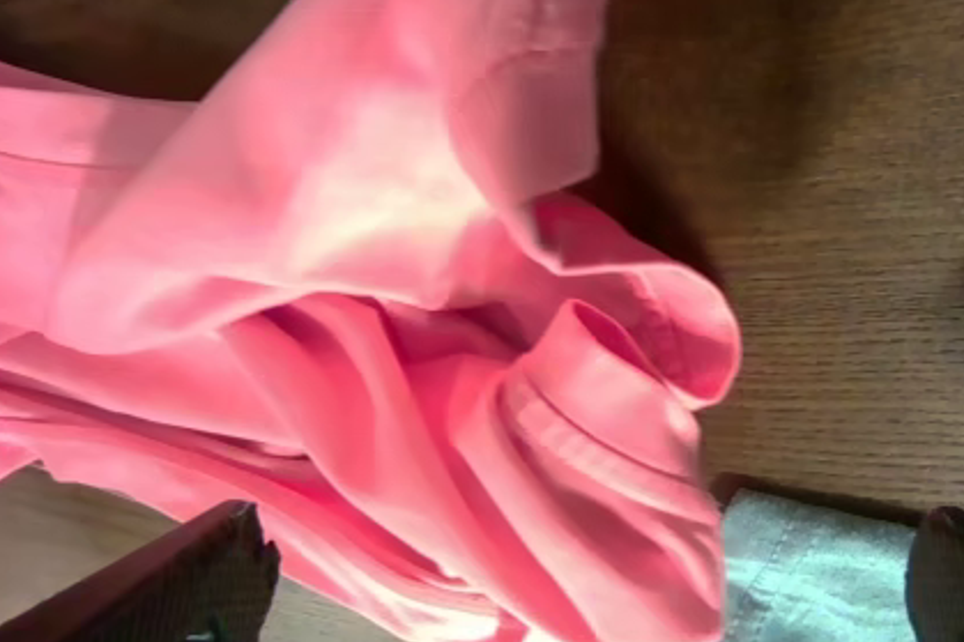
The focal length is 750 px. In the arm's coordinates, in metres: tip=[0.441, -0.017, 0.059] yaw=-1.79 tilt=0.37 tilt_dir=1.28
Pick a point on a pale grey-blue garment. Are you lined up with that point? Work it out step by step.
Pale grey-blue garment: pixel (817, 631)
Spot straight below the gripper: (669, 395)
Offset right in the picture ≈ 0.030 m
Offset up in the picture ≈ -0.071 m
Picture right, in the arm's axes = (cos(yaw), sin(yaw)) = (cos(-1.79), sin(-1.79)) = (-0.217, -0.976)
Picture up, in the arm's axes = (-sin(yaw), cos(yaw)) = (0.976, -0.217)
Move = offset right × picture right + offset up × picture up = 0.030 × (-0.217, -0.976) + (-0.071) × (0.976, -0.217) = (-0.076, -0.014) m
Goal = tip + move = (0.441, -0.017) + (-0.076, -0.014) = (0.365, -0.031) m
Distance to move = √((-0.076)² + (-0.014)²) = 0.077 m
Lined up (within 0.02 m)? 0.077 ≥ 0.02, so no
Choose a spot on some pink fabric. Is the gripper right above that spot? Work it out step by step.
Pink fabric: pixel (270, 295)
Spot straight below the gripper: (669, 395)
Offset right in the picture ≈ -0.083 m
Offset up in the picture ≈ 0.005 m
Picture right, in the arm's axes = (cos(yaw), sin(yaw)) = (cos(-1.79), sin(-1.79)) = (-0.217, -0.976)
Picture up, in the arm's axes = (-sin(yaw), cos(yaw)) = (0.976, -0.217)
Move = offset right × picture right + offset up × picture up = -0.083 × (-0.217, -0.976) + 0.005 × (0.976, -0.217) = (0.023, 0.080) m
Goal = tip + move = (0.441, -0.017) + (0.023, 0.080) = (0.464, 0.063) m
Distance to move = √(0.023² + 0.080²) = 0.083 m
Lined up (within 0.02 m)? 0.083 ≥ 0.02, so no
